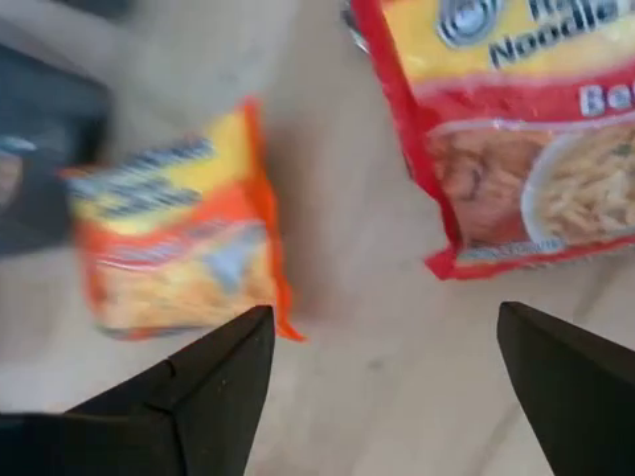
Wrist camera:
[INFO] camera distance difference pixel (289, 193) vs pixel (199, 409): 0.166 metres
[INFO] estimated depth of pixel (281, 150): 0.232 metres
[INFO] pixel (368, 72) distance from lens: 0.206 metres
